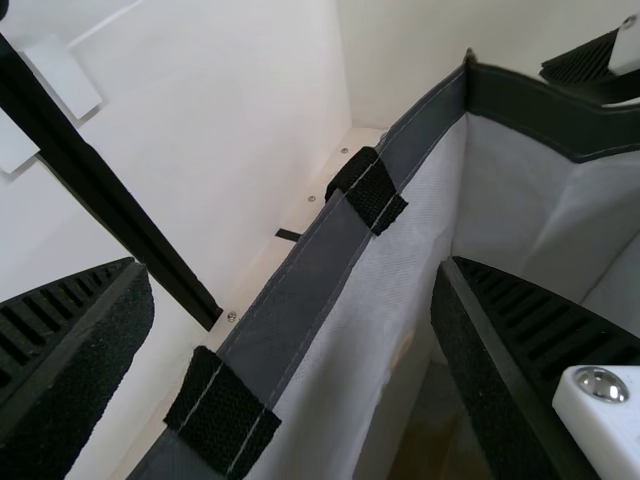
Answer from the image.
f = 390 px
What's the distance between point (241, 40) and the bag @ (311, 266) in inches?
16.9 in
What distance is the bag @ (311, 266) from the camera at in inches?
6.3 in
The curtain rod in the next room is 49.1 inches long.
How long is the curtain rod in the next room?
49.1 inches
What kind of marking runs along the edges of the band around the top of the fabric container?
Lines of stitching
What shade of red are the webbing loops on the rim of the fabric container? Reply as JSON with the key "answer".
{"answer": "The webbing loops are not red; they are black."}
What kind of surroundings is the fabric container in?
Beside plain white walls or panels
